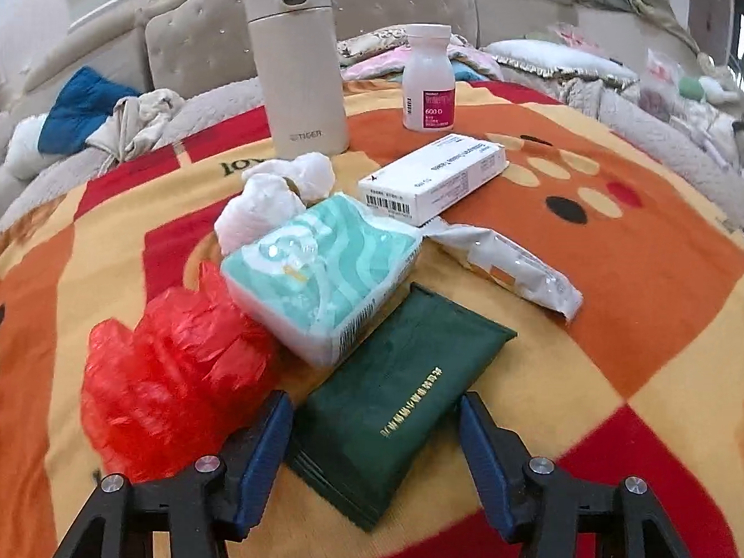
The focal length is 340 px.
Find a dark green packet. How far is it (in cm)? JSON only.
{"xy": [395, 405], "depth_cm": 11.6}
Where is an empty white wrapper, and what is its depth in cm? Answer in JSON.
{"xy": [511, 266], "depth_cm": 14.8}
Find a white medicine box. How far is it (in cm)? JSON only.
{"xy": [433, 177], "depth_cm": 17.9}
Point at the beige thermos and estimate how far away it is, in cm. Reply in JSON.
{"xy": [297, 60], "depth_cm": 18.7}
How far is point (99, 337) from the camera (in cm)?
8.3
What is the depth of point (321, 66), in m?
0.199
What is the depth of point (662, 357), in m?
0.125
